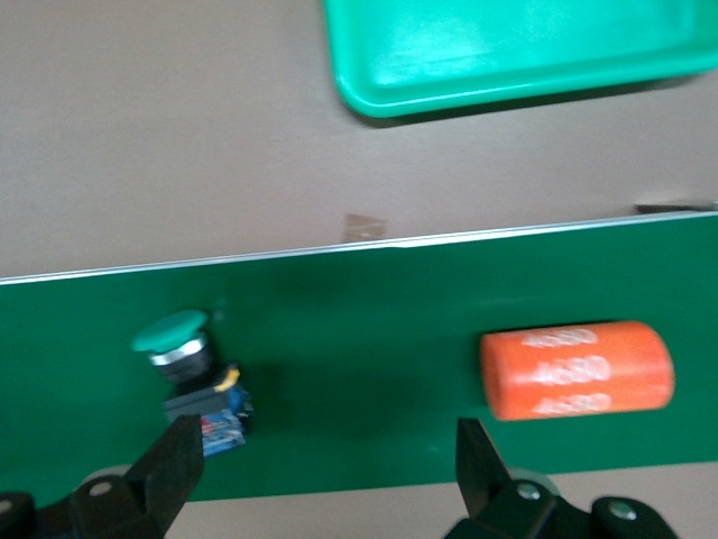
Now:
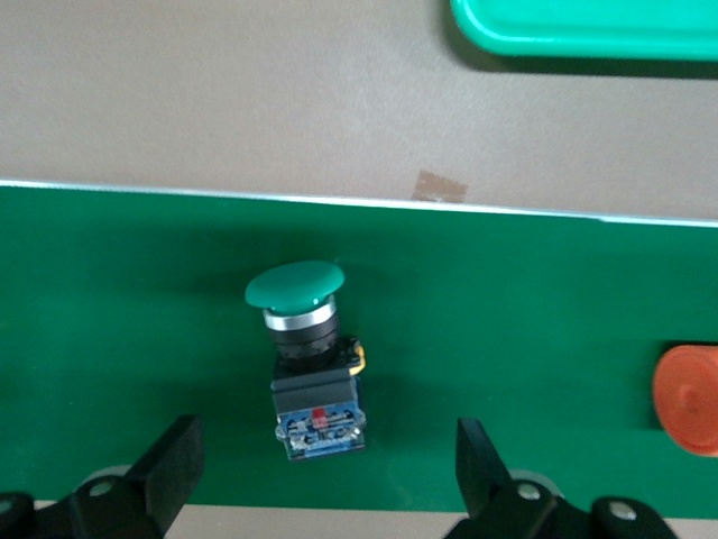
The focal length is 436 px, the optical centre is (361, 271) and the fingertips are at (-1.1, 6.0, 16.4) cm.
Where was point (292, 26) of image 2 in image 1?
[227, 121]
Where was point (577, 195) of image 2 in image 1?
[481, 213]
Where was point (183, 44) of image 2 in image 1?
[144, 150]
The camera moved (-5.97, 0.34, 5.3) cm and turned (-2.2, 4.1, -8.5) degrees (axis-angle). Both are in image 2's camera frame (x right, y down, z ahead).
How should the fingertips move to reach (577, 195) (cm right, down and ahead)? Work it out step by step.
Match in image 1: (481, 213)
Lens distortion: small
With the camera's turn undone = (481, 213) rotated by (2.2, -4.1, 8.5) degrees = (457, 213)
Parallax in x = 457 - 577 = -120 px
Pixels from centre = 457 - 361 = 96 px
Depth = (focal length · move right - pixels from centre · move ahead) / parallax = (436 · (-5.97) - 96 · 5.3) / (-120) = (-2602.92 - 508.8) / (-120) = -3111.72 / (-120) = 25.9 cm
Right of the camera = (x - centre x) · depth / focal length = (577 - 361) · 25.9 / 436 = 12.8 cm
Down from the camera = (y - centre y) · depth / focal length = (195 - 271) · 25.9 / 436 = -4.5 cm
From the fingertips = (right, down, depth) - fingertips = (12.8, -4.5, 25.9) - (-1.1, 6.0, 16.4) = (13.9, -10.5, 9.5) cm
Between the fingers? no
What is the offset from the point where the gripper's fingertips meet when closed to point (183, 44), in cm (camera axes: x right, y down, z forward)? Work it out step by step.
Match in image 1: (144, 150)
Lens distortion: small
With the camera's turn undone = (144, 150) rotated by (2.2, -4.1, 8.5) degrees = (123, 92)
Parallax in x = 123 - 183 = -60 px
Pixels from centre = 123 - 361 = -238 px
Depth = (focal length · move right - pixels from centre · move ahead) / parallax = (436 · (-5.97) - (-238) · 5.3) / (-60) = (-2602.92 - (-1261.4)) / (-60) = -1341.52 / (-60) = 22.4 cm
Right of the camera ≈ -9.3 cm
Down from the camera ≈ -11.9 cm
From the fingertips = (right, down, depth) - fingertips = (-9.3, -11.9, 22.4) - (-1.1, 6.0, 16.4) = (-8.2, -17.9, 6.0) cm
Between the fingers? no
